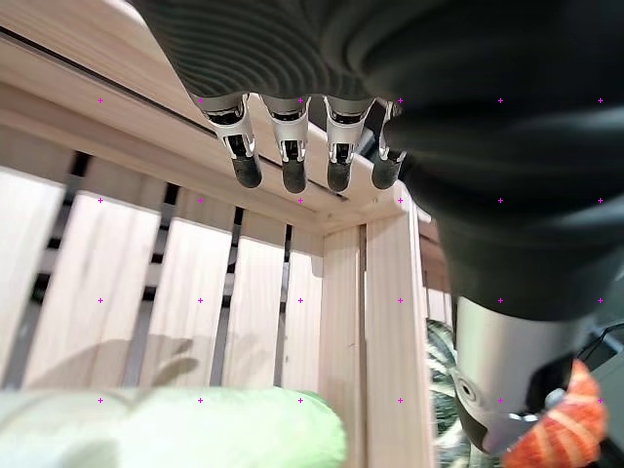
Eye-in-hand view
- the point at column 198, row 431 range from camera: 23.5 centimetres
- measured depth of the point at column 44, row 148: 26.2 centimetres
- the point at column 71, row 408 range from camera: 20.4 centimetres
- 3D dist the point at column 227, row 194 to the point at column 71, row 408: 23.5 centimetres
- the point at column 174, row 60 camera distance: 7.5 centimetres
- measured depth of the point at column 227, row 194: 35.3 centimetres
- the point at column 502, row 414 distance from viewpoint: 11.1 centimetres
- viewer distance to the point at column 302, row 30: 6.1 centimetres
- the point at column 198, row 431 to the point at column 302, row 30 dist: 26.7 centimetres
